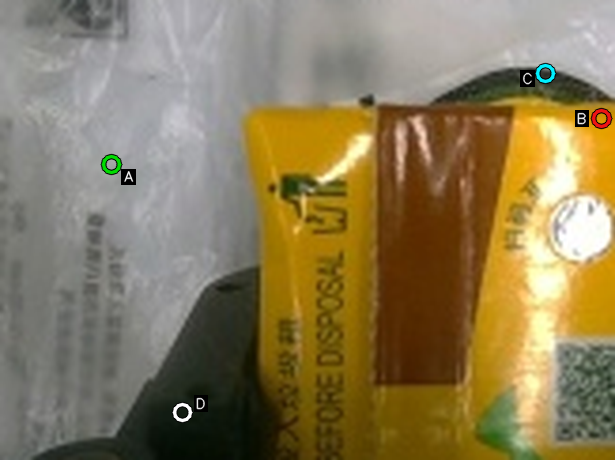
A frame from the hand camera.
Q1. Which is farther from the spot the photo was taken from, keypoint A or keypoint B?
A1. keypoint A

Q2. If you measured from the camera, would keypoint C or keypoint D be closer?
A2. keypoint D

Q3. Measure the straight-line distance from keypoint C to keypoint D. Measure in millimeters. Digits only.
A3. 138

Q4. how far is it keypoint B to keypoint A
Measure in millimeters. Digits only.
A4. 134

